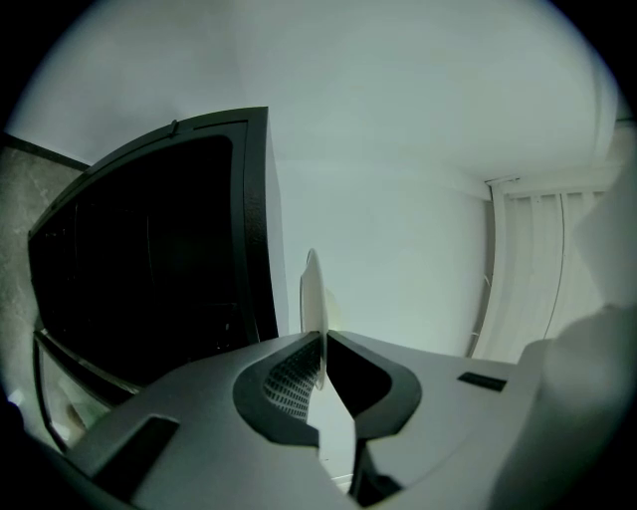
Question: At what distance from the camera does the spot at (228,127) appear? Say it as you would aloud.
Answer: four inches

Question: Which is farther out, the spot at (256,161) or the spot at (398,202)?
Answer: the spot at (398,202)

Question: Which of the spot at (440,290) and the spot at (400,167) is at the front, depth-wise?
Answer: the spot at (400,167)

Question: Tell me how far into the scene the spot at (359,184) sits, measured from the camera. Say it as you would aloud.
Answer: twenty-five inches

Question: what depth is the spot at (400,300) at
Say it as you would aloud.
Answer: twenty-nine inches

